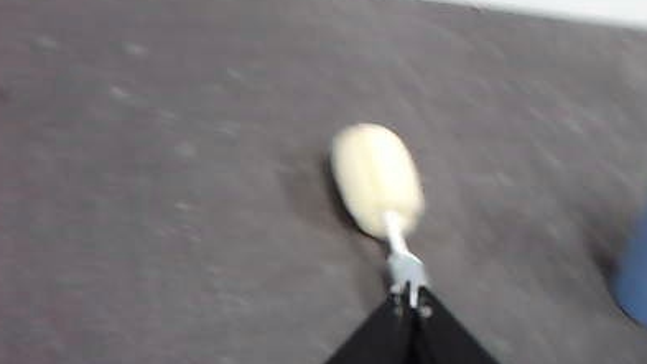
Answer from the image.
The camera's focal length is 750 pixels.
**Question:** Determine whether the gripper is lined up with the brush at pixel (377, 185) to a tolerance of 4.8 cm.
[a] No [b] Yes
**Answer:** a

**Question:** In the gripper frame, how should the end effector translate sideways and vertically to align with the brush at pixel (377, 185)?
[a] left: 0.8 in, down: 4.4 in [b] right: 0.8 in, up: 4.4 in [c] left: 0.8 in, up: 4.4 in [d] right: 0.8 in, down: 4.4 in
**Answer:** a

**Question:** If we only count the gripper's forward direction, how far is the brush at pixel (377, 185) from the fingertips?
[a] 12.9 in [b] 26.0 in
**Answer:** a

